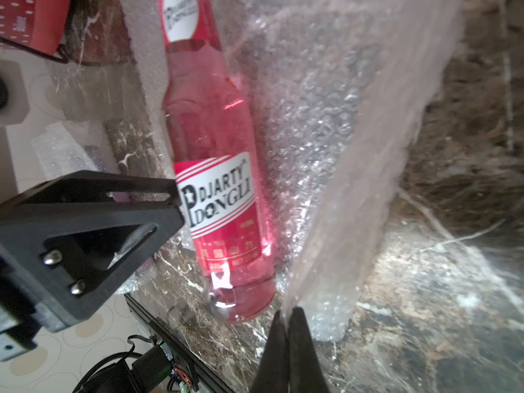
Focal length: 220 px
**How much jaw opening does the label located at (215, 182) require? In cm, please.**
4.4

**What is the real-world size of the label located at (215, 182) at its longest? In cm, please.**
6.5

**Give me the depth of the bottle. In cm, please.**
12.2

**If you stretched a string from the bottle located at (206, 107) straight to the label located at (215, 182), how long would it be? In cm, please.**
3.9

